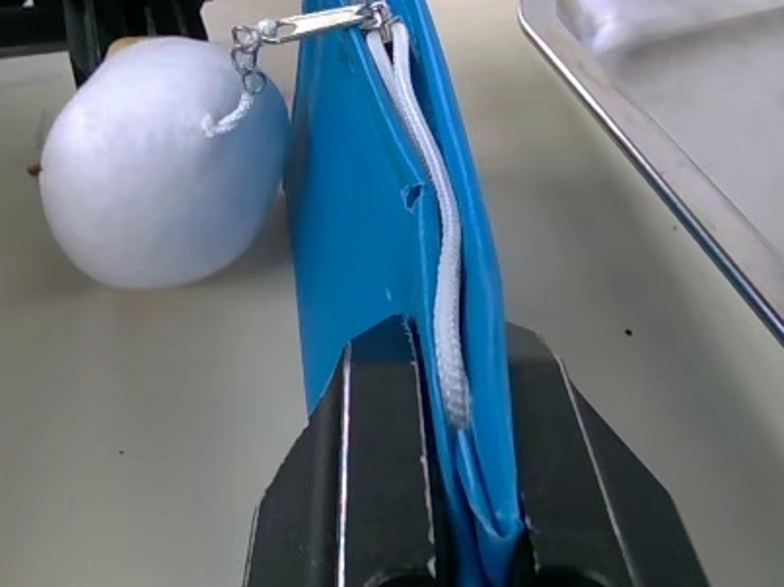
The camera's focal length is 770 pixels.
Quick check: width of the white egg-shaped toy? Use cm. 4.9 cm.
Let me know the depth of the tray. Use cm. 24.4 cm.
